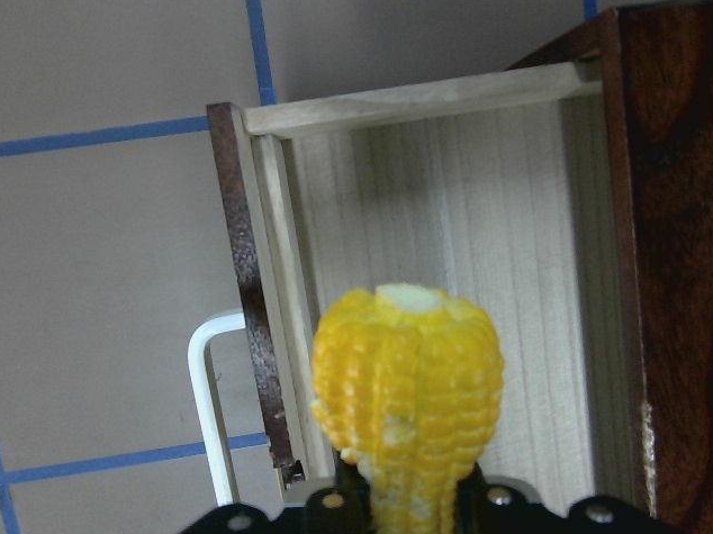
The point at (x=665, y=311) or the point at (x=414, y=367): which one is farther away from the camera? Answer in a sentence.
I think the point at (x=665, y=311).
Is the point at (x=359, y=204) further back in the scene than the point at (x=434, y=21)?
No
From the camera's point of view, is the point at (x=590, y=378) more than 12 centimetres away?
Yes
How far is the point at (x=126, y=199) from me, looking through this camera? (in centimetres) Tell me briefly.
Estimated at 40.0 centimetres.
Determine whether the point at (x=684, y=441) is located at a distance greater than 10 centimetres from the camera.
Yes
